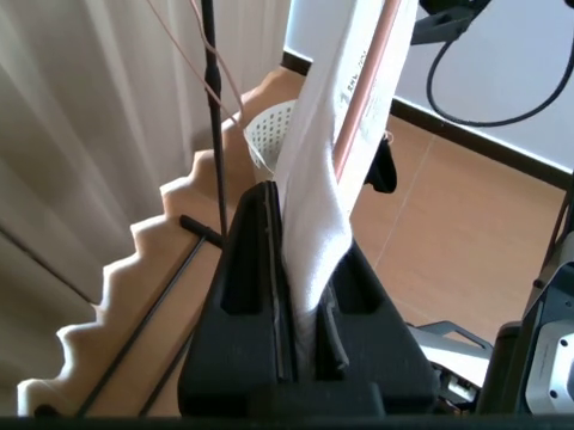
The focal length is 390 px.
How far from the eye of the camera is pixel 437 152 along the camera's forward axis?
180.3cm

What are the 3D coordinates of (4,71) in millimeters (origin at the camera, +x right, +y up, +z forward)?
(-465, 237, 601)

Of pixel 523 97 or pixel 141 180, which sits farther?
pixel 523 97

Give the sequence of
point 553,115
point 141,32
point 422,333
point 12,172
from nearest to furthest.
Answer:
point 12,172 < point 141,32 < point 422,333 < point 553,115

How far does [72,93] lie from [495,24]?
137.3cm

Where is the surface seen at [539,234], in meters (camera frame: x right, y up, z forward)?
(1.001, -0.078, 1.637)

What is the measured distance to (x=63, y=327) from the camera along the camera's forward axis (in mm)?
1205

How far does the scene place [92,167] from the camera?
1.01 meters

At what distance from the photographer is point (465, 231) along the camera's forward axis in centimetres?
161.4

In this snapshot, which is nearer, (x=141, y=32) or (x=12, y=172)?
(x=12, y=172)

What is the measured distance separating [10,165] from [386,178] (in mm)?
1049

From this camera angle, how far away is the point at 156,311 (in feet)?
4.36

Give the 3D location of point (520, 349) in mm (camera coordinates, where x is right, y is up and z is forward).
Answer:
(284, -165, 501)

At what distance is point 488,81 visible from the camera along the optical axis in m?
1.57

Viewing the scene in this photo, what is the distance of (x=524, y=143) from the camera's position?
1.71m

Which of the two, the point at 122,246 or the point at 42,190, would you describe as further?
the point at 122,246

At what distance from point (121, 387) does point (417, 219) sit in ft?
4.10

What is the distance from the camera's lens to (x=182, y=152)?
4.705 feet

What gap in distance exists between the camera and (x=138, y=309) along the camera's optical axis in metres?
1.33

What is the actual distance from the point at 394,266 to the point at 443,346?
42.1 cm

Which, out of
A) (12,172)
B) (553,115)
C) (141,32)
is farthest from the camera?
(553,115)

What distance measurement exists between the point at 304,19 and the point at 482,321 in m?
1.41

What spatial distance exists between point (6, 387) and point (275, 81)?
1.62m
